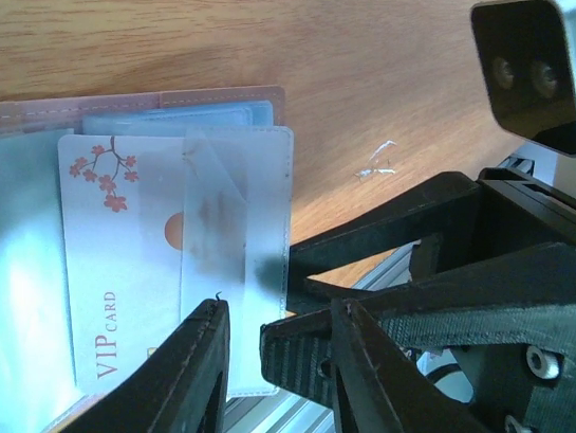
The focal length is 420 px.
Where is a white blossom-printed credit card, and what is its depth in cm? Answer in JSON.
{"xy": [123, 192], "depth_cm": 12.2}
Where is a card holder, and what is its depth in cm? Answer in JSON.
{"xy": [4, 280], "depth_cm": 11.2}
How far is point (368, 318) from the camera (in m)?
0.081
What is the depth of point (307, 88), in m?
0.197
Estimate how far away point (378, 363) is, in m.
0.065
